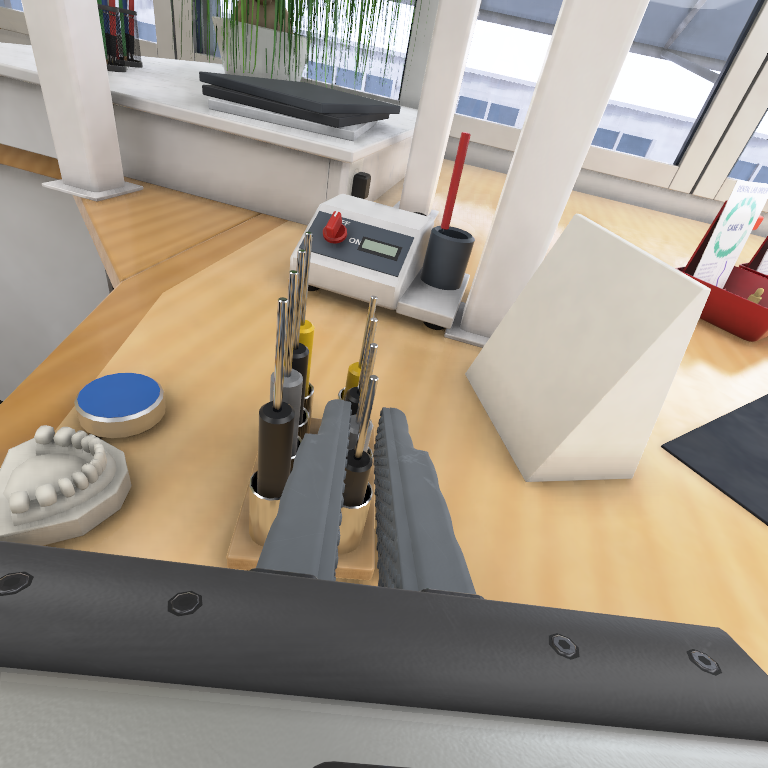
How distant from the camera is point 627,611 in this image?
10.32 inches

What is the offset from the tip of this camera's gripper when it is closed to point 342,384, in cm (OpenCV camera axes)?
(-2.7, -2.0, 18.4)

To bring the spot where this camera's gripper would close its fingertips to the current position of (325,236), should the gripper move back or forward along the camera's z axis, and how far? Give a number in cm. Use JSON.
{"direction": "forward", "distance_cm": 29.3}

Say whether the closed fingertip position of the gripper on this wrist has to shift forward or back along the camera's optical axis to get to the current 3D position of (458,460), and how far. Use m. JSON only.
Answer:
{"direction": "forward", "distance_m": 0.133}

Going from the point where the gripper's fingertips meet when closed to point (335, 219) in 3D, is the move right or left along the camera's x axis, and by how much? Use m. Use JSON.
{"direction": "left", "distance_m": 0.044}

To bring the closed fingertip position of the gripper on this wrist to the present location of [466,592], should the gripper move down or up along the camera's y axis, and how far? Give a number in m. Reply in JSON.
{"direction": "down", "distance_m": 0.023}

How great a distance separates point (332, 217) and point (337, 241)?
26mm

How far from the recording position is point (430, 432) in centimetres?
36.0

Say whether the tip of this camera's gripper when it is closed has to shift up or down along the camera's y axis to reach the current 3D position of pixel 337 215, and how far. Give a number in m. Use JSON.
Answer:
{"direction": "up", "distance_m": 0.208}

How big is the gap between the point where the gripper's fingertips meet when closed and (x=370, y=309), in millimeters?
81

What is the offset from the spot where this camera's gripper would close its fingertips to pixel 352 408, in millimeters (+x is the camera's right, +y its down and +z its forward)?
(-8, -6, 51)

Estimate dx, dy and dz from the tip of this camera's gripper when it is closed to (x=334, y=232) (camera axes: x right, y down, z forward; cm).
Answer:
(-4.5, -18.9, 28.2)

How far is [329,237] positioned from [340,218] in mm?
24

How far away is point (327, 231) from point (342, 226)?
1.04 inches

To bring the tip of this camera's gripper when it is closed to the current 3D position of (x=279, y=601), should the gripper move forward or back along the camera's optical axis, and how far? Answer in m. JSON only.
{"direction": "back", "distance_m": 0.139}

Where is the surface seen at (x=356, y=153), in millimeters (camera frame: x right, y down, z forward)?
(-40, -335, 638)

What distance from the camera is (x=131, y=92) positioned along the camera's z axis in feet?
2.213

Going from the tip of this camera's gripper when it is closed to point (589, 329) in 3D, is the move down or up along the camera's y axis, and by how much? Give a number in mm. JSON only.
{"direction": "up", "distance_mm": 60}

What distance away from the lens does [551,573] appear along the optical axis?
274mm

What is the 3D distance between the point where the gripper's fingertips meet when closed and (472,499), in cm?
14.0
